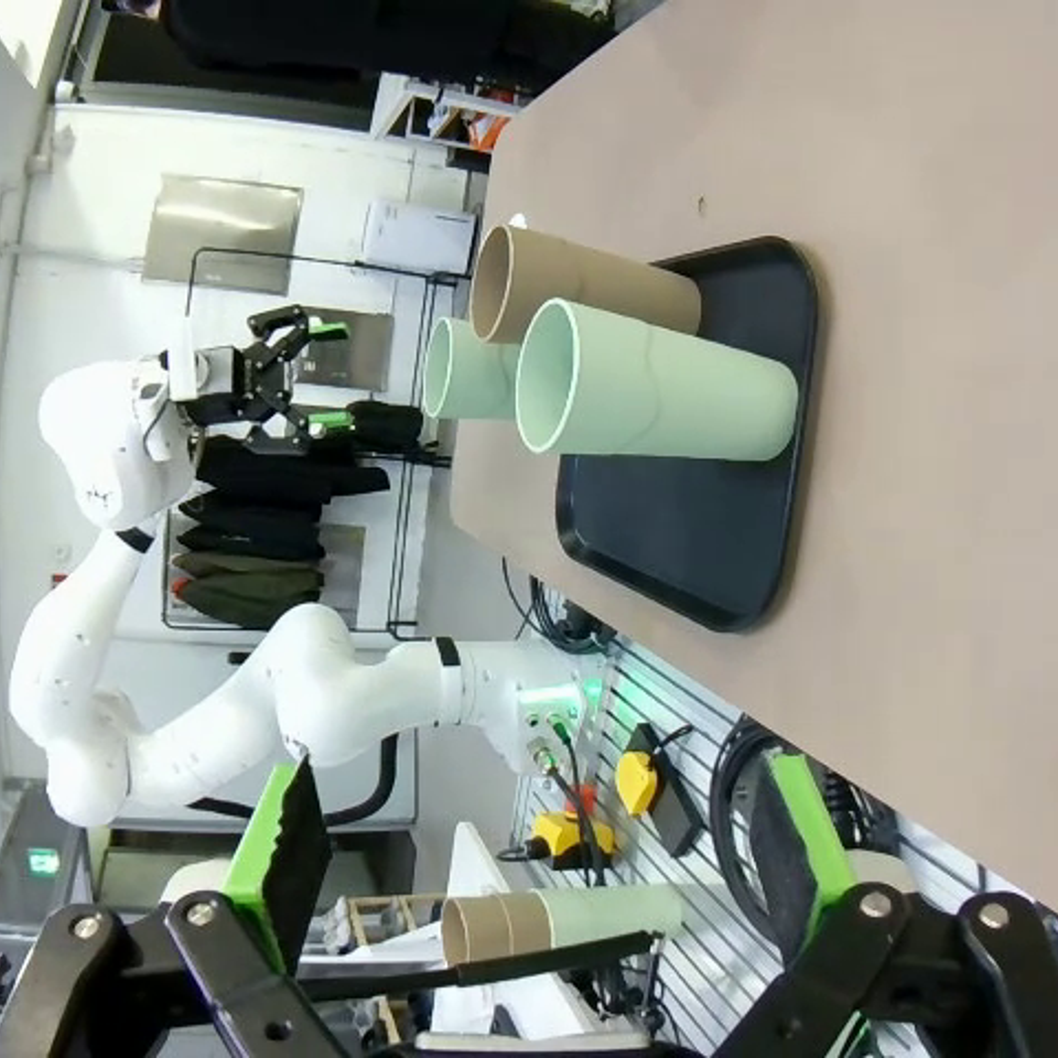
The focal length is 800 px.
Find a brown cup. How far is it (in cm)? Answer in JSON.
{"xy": [525, 270], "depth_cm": 50.7}
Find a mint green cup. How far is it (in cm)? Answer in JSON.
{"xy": [609, 384], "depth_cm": 40.9}
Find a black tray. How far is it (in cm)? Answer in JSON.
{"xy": [682, 530], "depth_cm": 59.4}
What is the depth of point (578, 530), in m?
0.756
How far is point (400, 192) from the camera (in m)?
4.047
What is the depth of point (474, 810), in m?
3.495
